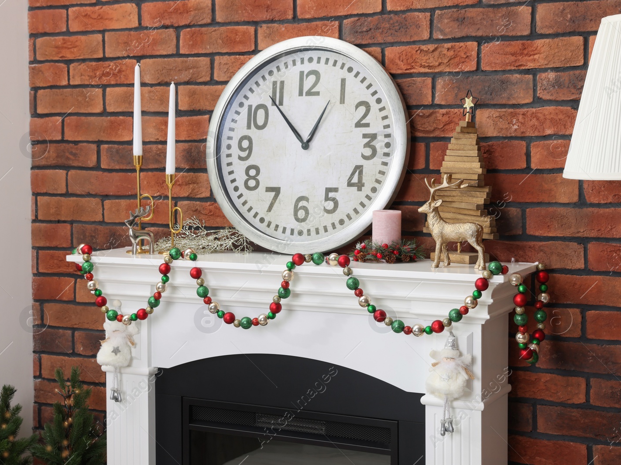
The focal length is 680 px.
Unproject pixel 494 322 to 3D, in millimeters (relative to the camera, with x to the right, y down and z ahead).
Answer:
(432, 212, 1602)

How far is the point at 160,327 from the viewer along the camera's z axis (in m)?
1.85

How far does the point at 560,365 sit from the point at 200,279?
3.02 feet

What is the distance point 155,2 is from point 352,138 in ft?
2.52

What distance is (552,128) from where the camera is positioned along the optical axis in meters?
1.66

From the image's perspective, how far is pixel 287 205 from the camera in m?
1.85

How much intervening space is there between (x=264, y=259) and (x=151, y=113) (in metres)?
0.64

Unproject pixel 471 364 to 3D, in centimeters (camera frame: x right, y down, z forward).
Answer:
(36, 30, 153)

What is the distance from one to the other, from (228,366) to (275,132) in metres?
0.65

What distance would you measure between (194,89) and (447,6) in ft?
2.48

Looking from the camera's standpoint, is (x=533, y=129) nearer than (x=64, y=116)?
Yes

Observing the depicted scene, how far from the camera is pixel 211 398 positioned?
1.83 meters

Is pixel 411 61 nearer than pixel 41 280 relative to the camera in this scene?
Yes

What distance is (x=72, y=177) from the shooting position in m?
2.17

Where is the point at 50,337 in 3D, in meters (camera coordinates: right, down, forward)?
(-0.87, 0.35, 2.26)

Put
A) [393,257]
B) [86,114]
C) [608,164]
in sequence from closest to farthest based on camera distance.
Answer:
[608,164] < [393,257] < [86,114]

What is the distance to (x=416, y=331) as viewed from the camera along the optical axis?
154 cm

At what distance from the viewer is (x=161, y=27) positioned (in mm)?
2028

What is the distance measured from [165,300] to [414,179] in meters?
0.74

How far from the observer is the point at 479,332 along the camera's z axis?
1.52 m

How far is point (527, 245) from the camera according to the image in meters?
1.69

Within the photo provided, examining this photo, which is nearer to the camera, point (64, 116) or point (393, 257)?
point (393, 257)

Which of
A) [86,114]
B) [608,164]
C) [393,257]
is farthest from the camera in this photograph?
[86,114]
